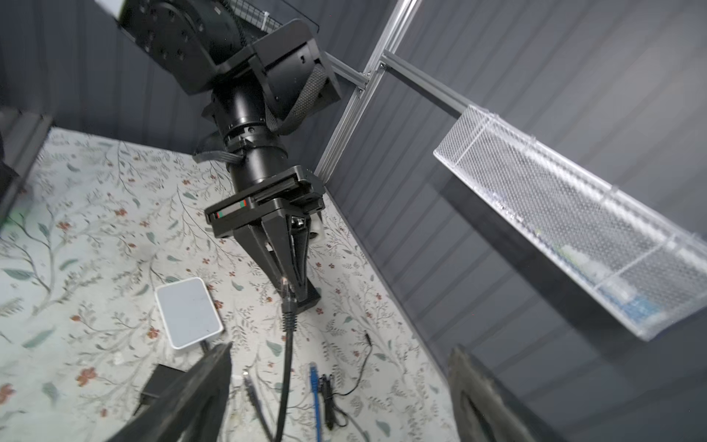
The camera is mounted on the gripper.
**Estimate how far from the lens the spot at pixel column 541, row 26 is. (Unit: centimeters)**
It's about 49.7 cm away.

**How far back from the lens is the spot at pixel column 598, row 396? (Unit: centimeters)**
It's 40.6 cm away.

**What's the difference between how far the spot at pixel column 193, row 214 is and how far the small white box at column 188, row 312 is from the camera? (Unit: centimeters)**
That's about 16.9 cm.

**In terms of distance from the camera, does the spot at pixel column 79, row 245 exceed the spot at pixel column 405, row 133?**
no

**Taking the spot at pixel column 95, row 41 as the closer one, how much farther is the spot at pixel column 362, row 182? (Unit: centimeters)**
The spot at pixel column 362, row 182 is farther by 35.2 cm.

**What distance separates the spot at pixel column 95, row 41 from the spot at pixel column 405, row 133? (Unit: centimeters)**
About 74.5 cm apart.

